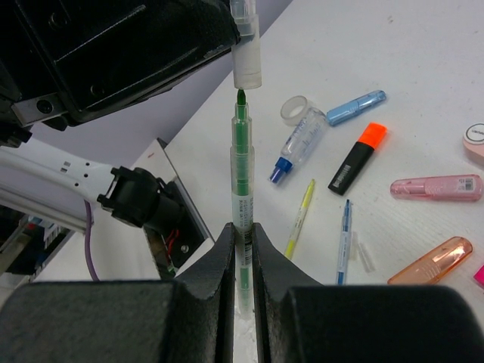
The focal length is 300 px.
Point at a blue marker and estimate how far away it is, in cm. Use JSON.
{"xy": [355, 108], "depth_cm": 42.3}
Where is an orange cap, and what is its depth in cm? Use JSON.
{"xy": [372, 135], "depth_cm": 38.4}
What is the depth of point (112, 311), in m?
0.033
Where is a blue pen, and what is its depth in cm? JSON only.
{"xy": [344, 240], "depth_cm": 35.4}
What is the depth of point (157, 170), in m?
0.695
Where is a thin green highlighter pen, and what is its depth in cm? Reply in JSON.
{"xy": [240, 167], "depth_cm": 11.7}
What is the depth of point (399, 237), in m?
0.322
